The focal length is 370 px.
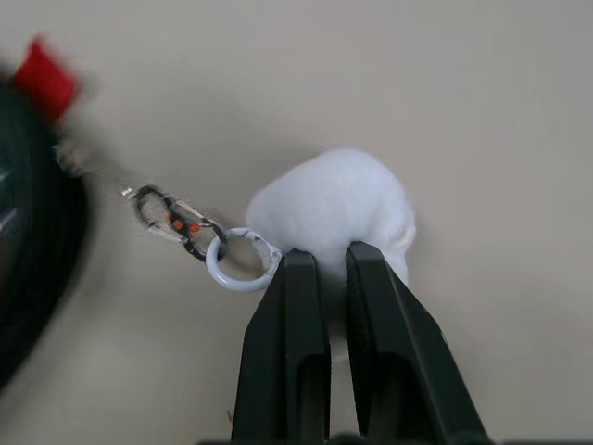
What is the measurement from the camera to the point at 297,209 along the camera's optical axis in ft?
0.291

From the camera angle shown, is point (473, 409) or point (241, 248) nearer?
point (473, 409)

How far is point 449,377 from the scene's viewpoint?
0.197 ft

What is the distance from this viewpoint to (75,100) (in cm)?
13.0

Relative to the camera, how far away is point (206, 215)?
114mm

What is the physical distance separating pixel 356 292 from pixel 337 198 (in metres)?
0.025

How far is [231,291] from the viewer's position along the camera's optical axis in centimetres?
10.9

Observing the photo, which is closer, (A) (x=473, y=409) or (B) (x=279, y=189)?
(A) (x=473, y=409)

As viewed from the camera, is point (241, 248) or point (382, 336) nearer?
point (382, 336)

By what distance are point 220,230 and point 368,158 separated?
0.047 m

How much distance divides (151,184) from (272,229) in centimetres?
4.9

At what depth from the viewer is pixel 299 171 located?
3.73 inches

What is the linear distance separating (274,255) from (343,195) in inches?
0.92

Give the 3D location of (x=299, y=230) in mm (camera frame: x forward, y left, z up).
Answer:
(88, -2, -2)

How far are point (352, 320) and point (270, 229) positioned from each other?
0.103ft

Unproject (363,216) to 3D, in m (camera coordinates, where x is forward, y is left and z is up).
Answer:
(0.088, -0.017, 0.001)

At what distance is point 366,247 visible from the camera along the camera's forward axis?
0.272 feet

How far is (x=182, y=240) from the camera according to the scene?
0.366ft

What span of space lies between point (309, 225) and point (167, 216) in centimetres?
5.1

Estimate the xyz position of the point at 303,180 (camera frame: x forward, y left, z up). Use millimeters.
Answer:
(91, -3, 10)

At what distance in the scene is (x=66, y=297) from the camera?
0.113 meters
